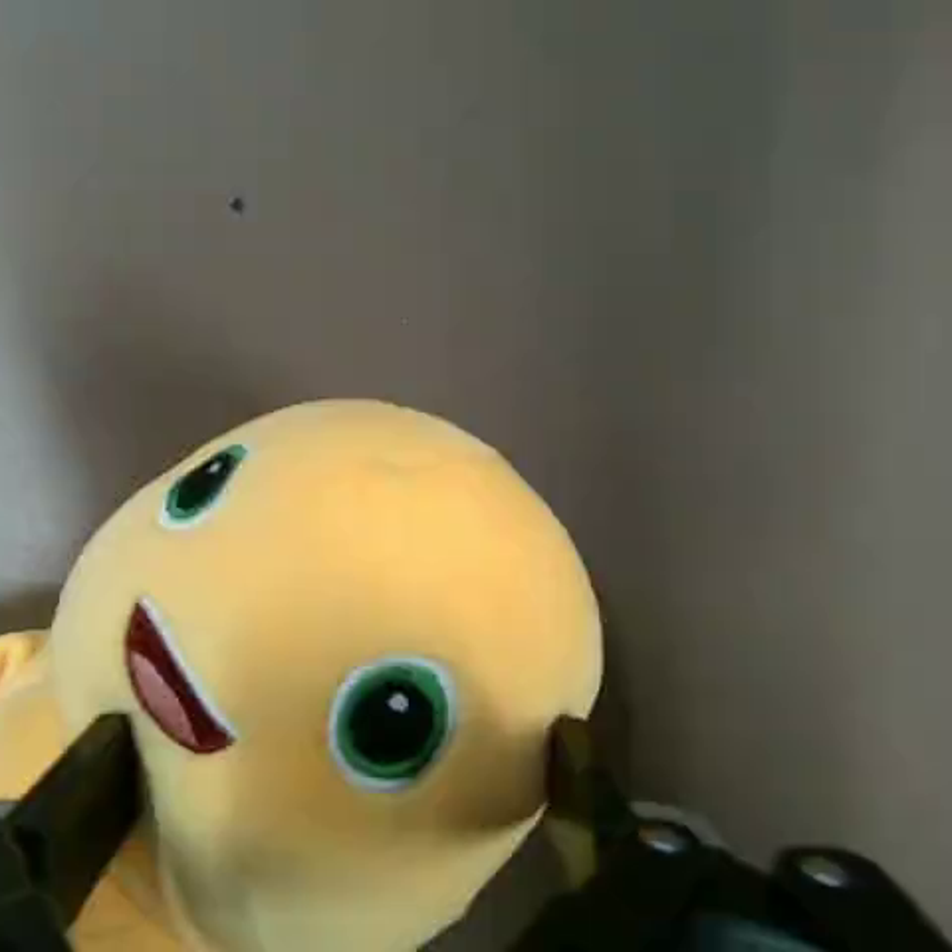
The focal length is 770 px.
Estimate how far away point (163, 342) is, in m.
0.207
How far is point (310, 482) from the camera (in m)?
0.128
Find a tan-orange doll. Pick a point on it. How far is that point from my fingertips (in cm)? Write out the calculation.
Where the fingertips would meet: pixel (347, 736), depth: about 15.6 cm
Tan-orange doll: pixel (338, 623), depth: about 12.0 cm
Forward = object depth - fingertip depth = 12.0 - 15.6 = -3.6 cm
Right of the fingertips: about 0.0 cm
Down from the fingertips: about -2.9 cm
Distance = sqrt(forward^2 + right^2 + down^2) = sqrt((-3.6)^2 + 0.0^2 + (-2.9)^2) = 4.6 cm
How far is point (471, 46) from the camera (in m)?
0.193
